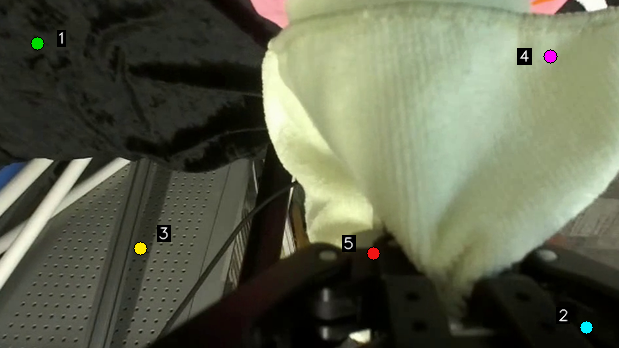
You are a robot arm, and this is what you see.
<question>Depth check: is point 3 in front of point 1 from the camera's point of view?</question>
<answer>no</answer>
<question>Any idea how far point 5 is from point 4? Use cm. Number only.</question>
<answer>7.2</answer>
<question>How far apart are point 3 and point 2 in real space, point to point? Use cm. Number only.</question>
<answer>118.0</answer>
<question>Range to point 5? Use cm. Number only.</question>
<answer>12.6</answer>
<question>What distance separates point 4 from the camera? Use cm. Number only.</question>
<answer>13.0</answer>
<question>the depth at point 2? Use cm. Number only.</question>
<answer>11.0</answer>
